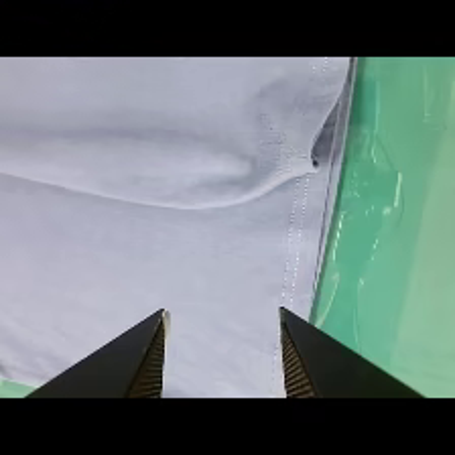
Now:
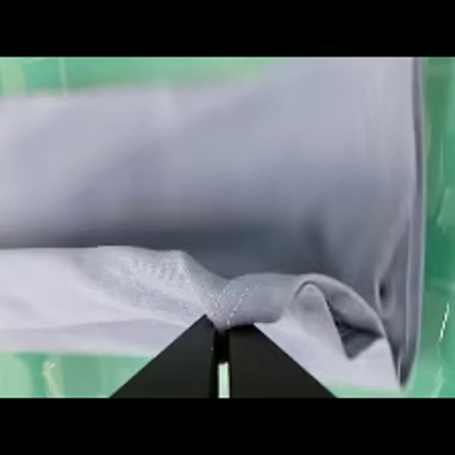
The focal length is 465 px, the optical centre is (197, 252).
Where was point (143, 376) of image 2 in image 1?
on the gripper
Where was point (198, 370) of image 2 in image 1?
on the gripper
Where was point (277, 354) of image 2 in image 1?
on the gripper
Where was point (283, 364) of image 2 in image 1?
on the gripper
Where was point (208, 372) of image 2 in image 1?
on the gripper
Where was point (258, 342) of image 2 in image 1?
on the gripper
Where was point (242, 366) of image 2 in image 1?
on the gripper
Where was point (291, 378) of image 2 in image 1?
on the gripper
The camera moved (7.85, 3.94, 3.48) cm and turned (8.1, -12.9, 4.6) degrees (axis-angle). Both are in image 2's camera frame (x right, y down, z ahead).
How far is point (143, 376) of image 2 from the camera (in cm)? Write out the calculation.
In image 1: it moves with the camera, so can't triangulate
Depth by eye ≈ 11.5 cm
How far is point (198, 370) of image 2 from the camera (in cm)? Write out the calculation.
In image 1: it moves with the camera, so can't triangulate
Depth by eye ≈ 11.8 cm
